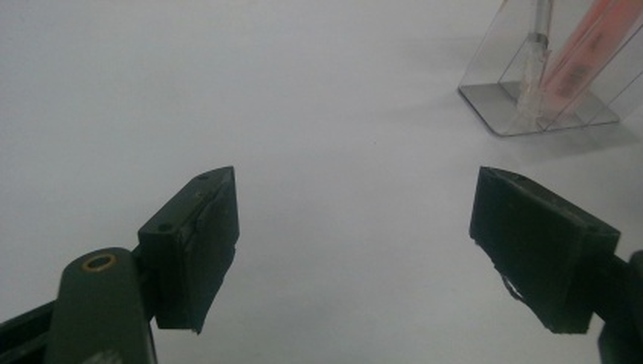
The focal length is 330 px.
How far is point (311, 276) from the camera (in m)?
0.154
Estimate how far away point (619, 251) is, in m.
0.186
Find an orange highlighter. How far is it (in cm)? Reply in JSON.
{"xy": [613, 15], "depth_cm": 18.3}
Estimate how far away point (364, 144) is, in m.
0.212
